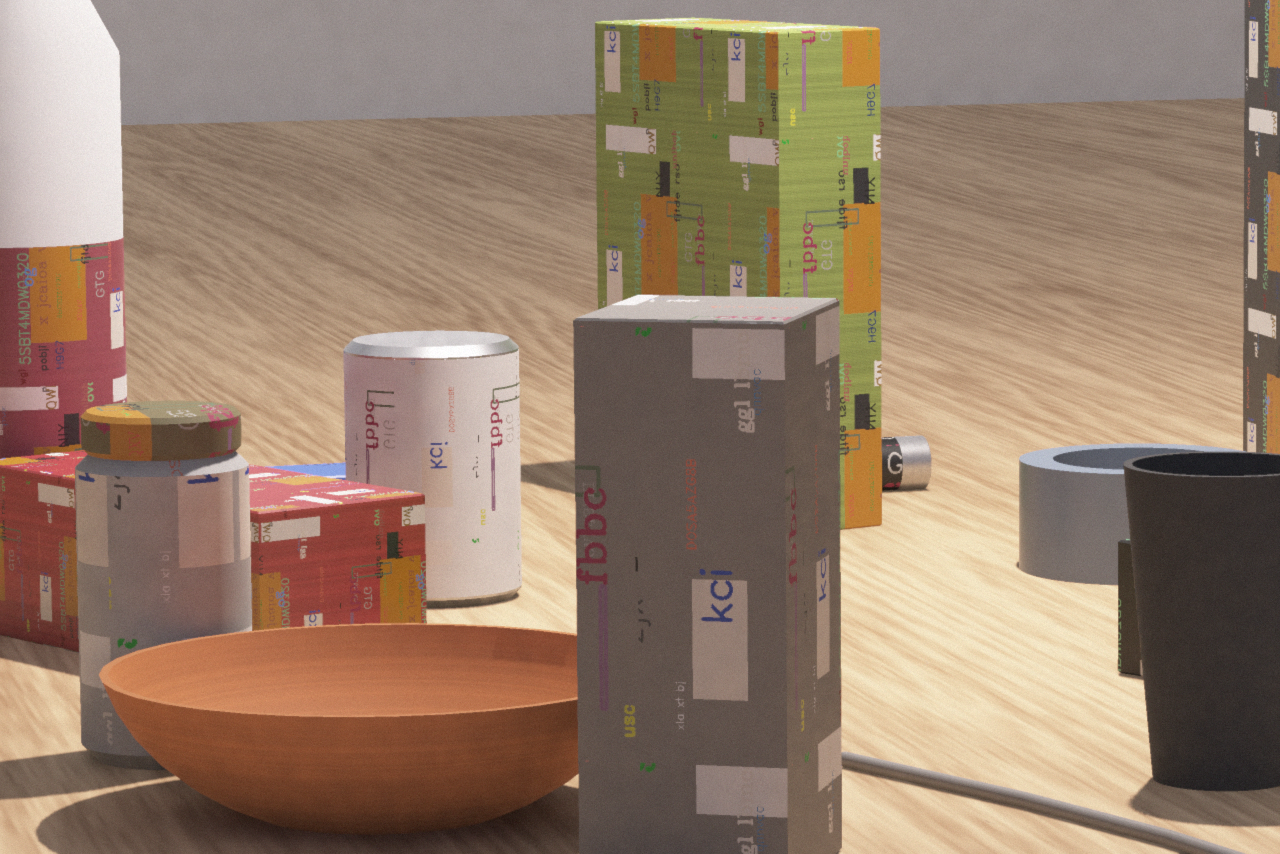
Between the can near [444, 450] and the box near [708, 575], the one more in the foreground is the box.
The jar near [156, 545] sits 1.80 m from the camera.
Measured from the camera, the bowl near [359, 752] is 1.65 m away.
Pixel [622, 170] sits 2.46 m from the camera.
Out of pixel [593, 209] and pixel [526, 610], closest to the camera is pixel [526, 610].
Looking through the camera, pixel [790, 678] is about 1.59 m away.
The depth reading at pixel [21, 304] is 2.13 m.
